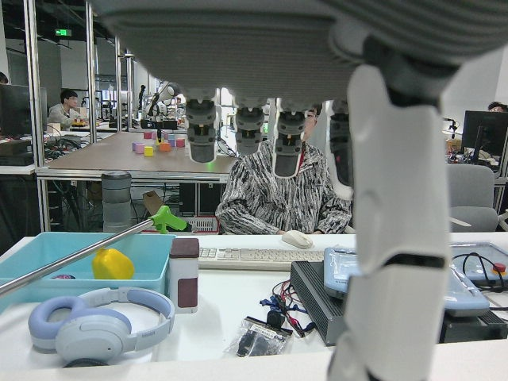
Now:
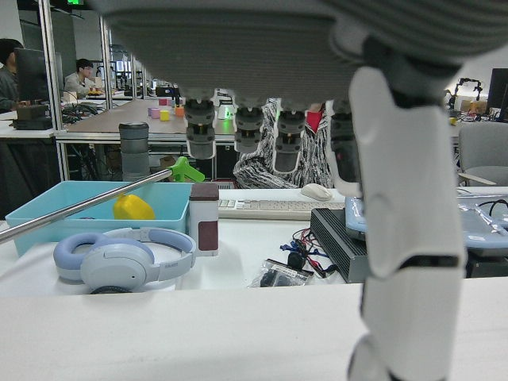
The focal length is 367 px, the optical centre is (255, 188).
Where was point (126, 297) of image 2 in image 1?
[101, 372]
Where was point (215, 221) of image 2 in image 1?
[195, 278]
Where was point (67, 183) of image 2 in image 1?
[47, 234]
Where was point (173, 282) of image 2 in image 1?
[150, 350]
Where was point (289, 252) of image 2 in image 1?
[268, 307]
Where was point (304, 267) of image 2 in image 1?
[283, 326]
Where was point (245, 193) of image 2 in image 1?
[227, 240]
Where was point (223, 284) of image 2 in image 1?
[201, 346]
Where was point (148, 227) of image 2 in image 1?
[127, 287]
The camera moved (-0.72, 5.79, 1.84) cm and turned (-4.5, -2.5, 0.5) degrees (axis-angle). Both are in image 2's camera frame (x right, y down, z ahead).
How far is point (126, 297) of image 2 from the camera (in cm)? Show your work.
Same point in image 1: (101, 372)
Lens distortion: small
Corrected for the turn = (101, 372) rotated by (4.5, 2.5, -0.5) degrees = (126, 336)
Shift in y = 336 − 297 = 39 px
Pixels from centre = 336 − 188 = 148 px
Depth = (focal length × move down − pixels from centre × move ahead) ÷ shift = (367 × 5.79 − 148 × 1.84) ÷ 39 = (2124.93 − 272.32) ÷ 39 = 1852.61 ÷ 39 = 47.5 cm
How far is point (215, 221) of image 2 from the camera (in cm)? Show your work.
Same point in image 1: (195, 278)
Lens distortion: small
Corrected for the turn = (195, 278) rotated by (4.5, 2.5, -0.5) degrees = (213, 248)
Shift in y = 248 − 221 = 27 px
Pixels from centre = 248 − 188 = 60 px
Depth = (focal length × move down − pixels from centre × move ahead) ÷ shift = (367 × 5.79 − 60 × 1.84) ÷ 27 = (2124.93 − 110.4) ÷ 27 = 2014.53 ÷ 27 = 74.6 cm
